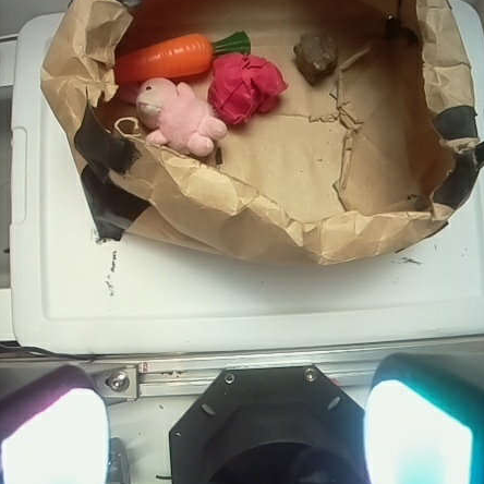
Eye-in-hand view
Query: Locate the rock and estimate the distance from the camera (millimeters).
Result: (315, 53), 277 millimetres
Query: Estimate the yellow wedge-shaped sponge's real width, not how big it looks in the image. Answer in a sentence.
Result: This image doesn't seem to have a yellow wedge-shaped sponge in it.
